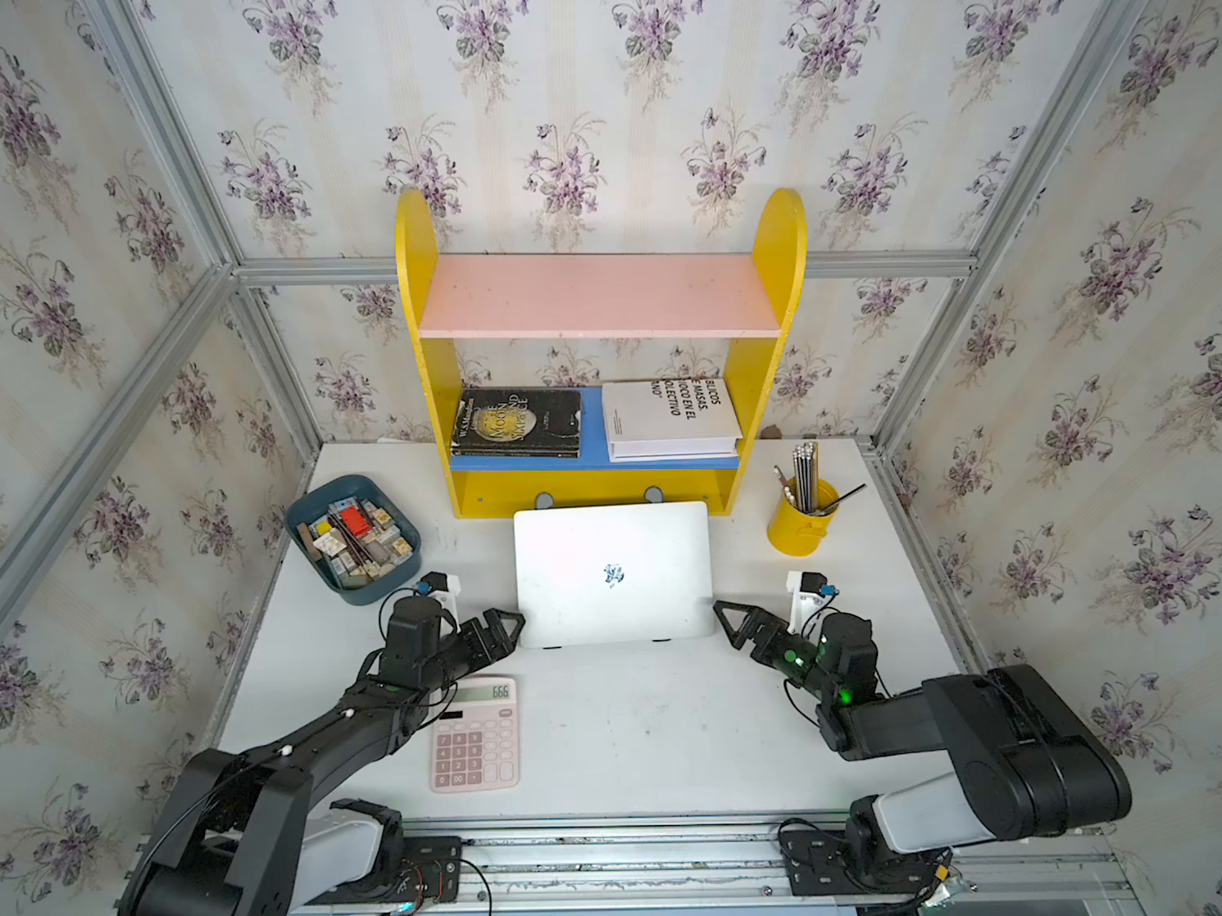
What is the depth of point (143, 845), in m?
0.770
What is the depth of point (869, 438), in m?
1.278
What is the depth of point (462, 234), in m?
0.959
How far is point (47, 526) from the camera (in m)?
0.607
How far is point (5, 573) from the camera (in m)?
0.571
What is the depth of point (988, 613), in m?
0.995
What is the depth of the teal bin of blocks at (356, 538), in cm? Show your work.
Real size ≈ 16.1 cm
Edges: (317, 567), (394, 508)
Size in pixels = sqrt((394 - 317)^2 + (567 - 508)^2) = 97 px
Focal length ≈ 600 px
Distance = focal length * real size / size in pixels = 600 * 16.1 / 97 = 99.6 cm
